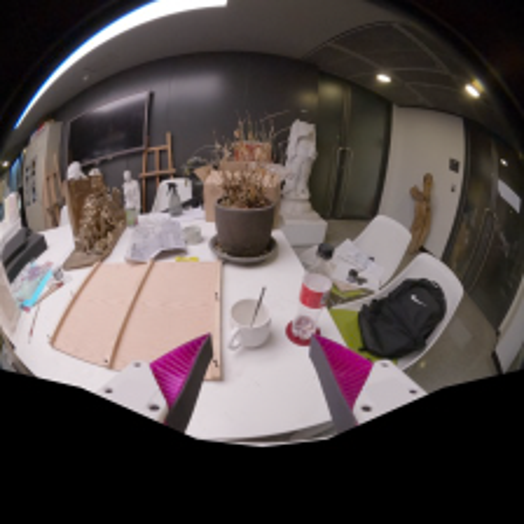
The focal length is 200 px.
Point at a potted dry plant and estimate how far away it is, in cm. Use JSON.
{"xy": [244, 216], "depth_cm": 65.5}
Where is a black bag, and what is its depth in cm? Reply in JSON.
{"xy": [396, 323], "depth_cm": 72.4}
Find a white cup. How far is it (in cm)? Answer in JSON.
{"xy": [242, 312], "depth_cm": 47.1}
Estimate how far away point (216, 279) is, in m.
0.630
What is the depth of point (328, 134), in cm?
267.0
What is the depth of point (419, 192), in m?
2.230
